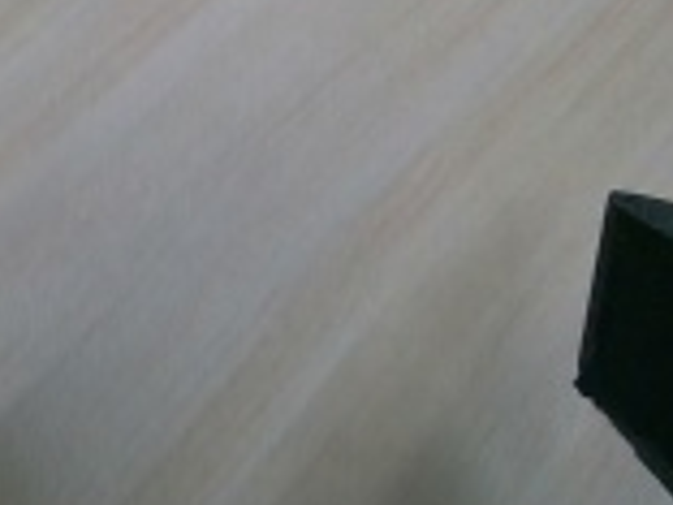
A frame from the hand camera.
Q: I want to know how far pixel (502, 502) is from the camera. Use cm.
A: about 12.8 cm
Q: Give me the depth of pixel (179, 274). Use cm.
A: about 13.4 cm
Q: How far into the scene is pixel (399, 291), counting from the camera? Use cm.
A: about 13.9 cm
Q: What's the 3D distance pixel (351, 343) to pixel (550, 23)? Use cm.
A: about 6.7 cm
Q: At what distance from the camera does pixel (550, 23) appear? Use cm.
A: about 16.3 cm
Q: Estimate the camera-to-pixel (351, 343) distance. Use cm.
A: about 13.4 cm
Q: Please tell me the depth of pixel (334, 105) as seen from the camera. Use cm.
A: about 15.0 cm
